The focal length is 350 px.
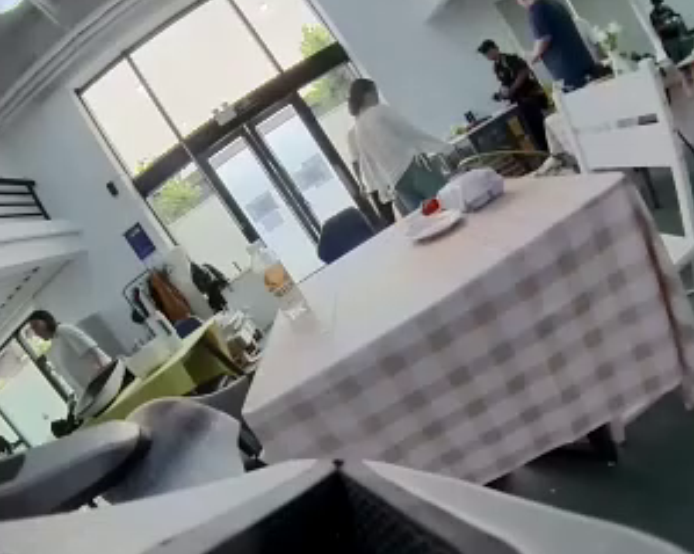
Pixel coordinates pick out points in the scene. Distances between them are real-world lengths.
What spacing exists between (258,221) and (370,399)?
4309 mm

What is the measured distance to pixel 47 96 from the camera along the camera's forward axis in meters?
3.709

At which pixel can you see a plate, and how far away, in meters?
[435,226], 0.743 meters

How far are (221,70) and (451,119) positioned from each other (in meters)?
3.105

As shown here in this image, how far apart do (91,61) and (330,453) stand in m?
5.645

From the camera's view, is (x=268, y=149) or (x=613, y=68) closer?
(x=613, y=68)

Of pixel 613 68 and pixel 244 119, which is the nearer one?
pixel 613 68

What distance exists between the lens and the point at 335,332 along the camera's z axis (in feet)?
1.818

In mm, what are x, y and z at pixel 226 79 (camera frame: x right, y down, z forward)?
(-1587, -2619, 4163)

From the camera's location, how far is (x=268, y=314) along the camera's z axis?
13.286 feet

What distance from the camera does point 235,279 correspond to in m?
4.119

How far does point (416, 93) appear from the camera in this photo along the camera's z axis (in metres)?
4.230

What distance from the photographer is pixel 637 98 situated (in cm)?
58.9

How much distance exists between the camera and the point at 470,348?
0.462 metres

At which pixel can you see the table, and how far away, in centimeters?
[490, 304], 45.2 centimeters

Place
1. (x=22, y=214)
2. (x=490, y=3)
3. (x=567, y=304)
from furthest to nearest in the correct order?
1. (x=490, y=3)
2. (x=22, y=214)
3. (x=567, y=304)

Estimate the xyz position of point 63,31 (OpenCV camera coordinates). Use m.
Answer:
(-3.518, -3.098, 3.127)

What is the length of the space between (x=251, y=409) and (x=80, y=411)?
1.622 metres

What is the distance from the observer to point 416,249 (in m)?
0.708
